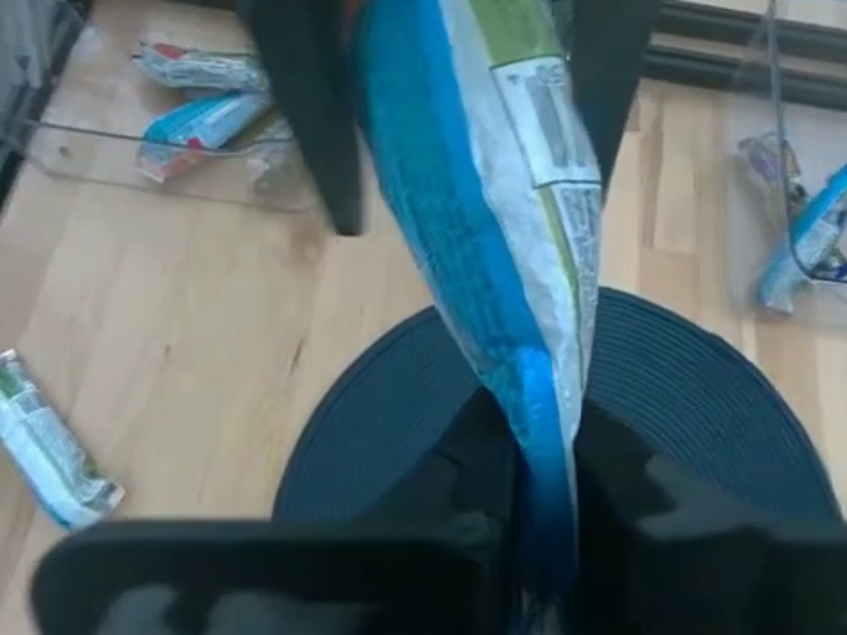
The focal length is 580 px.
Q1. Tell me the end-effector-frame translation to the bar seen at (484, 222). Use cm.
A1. Shift 0.8 cm left, 3.7 cm up and 0.9 cm back.

